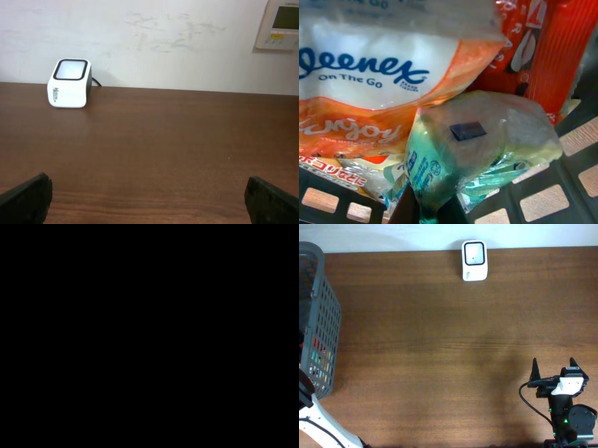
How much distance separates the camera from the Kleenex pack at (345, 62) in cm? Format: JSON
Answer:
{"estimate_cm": 4.8}
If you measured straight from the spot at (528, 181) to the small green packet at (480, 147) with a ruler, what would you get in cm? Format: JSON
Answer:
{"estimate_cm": 8.8}
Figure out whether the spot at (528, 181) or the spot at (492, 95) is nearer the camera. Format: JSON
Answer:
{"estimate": "spot at (492, 95)"}
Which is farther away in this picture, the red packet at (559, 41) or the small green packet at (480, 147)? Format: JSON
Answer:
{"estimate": "red packet"}
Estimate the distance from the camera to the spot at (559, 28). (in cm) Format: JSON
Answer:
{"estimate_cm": 8.2}
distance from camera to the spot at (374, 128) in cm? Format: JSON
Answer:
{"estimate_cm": 7.3}
